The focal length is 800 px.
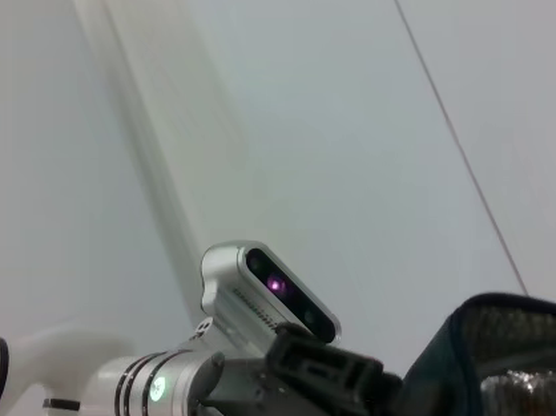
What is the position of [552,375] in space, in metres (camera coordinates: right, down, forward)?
(0.105, 0.064, 0.314)

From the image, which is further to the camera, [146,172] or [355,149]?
[146,172]

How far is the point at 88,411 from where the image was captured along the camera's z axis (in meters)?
0.484

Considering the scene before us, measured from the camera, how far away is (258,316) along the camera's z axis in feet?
1.538

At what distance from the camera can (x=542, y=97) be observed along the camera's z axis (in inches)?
25.94

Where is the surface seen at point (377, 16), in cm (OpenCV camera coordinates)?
(9.5, -18.5, 78.2)

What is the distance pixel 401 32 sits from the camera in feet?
2.504

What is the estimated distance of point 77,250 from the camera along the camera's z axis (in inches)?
57.16

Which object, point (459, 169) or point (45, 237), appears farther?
point (45, 237)

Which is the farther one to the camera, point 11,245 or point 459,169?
point 11,245

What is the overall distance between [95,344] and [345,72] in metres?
0.462

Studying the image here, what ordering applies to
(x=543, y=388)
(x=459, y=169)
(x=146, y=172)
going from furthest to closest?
1. (x=146, y=172)
2. (x=459, y=169)
3. (x=543, y=388)

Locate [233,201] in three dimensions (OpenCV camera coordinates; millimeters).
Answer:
(-68, -10, 1225)

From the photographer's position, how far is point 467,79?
2.346 feet

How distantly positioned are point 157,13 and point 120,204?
0.395 meters

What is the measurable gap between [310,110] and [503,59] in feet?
1.036

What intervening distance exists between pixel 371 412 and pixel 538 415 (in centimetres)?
6.1

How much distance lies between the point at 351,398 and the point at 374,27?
0.541m

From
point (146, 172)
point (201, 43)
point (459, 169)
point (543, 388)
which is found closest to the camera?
point (543, 388)

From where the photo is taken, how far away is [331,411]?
0.337 meters

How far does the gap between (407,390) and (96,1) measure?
125.6 cm

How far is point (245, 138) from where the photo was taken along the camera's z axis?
3.671ft

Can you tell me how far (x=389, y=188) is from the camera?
0.879 m
